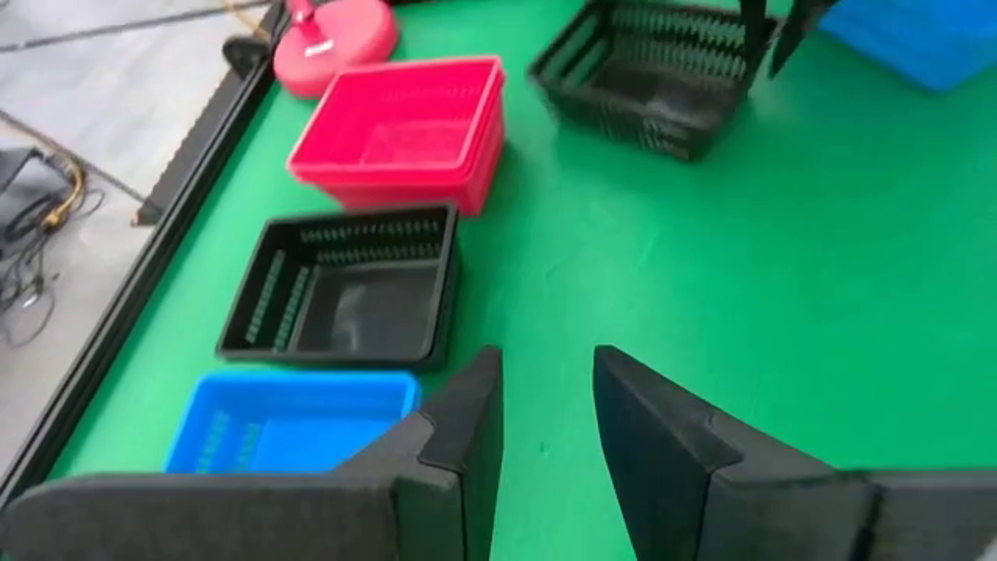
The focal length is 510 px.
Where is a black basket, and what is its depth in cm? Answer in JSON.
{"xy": [645, 70], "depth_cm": 42.3}
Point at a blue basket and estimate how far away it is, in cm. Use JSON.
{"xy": [274, 423], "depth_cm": 34.4}
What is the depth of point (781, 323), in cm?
29.3
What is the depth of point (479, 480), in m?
0.072
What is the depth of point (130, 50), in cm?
276.7
